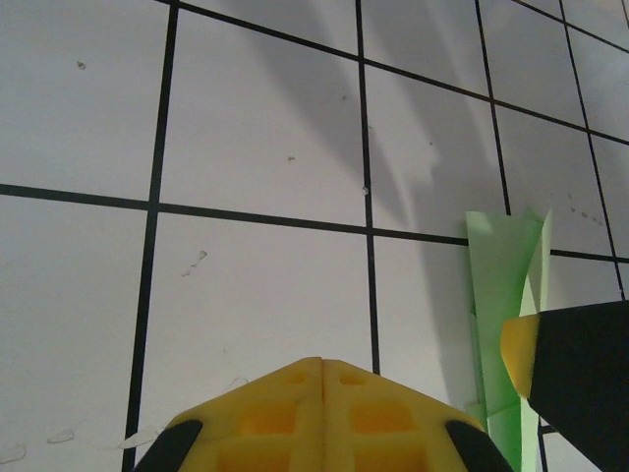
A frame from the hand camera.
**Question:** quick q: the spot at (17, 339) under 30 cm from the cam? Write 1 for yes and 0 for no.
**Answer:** 1

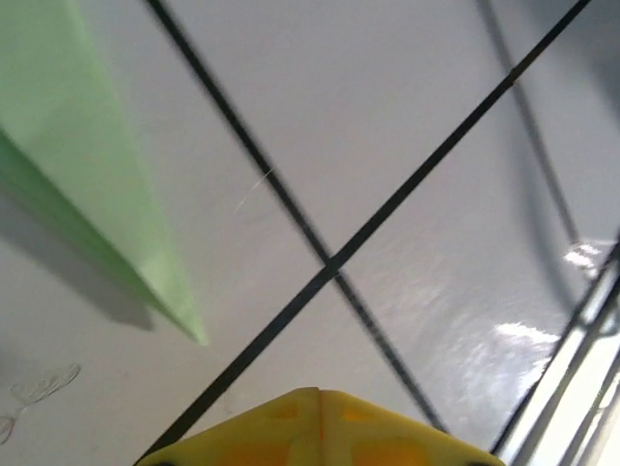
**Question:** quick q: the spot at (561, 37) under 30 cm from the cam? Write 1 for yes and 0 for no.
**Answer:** 1

